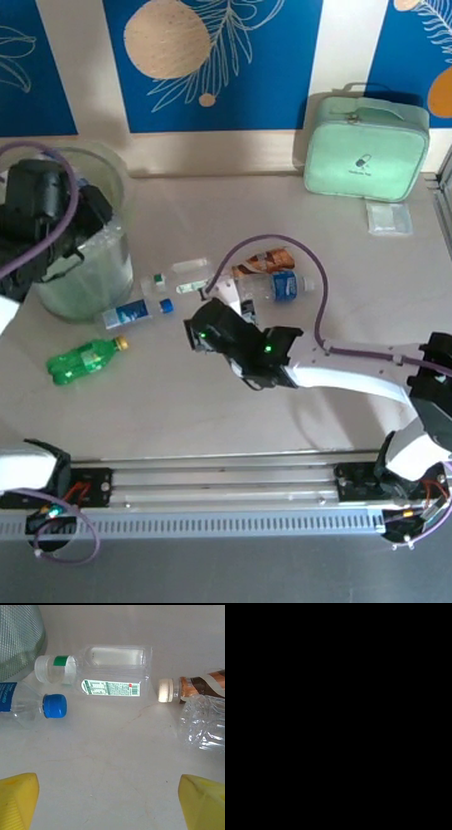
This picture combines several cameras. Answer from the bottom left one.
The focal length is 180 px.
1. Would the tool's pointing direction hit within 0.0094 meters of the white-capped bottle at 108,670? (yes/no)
no
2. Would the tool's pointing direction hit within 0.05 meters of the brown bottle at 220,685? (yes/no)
no
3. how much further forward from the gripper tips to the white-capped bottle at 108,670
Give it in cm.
16.2 centimeters
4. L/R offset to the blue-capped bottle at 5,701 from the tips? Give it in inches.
left: 4.7 inches
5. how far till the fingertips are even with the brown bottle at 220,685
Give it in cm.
14.9 centimeters
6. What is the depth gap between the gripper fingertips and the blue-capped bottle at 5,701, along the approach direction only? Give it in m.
0.125 meters
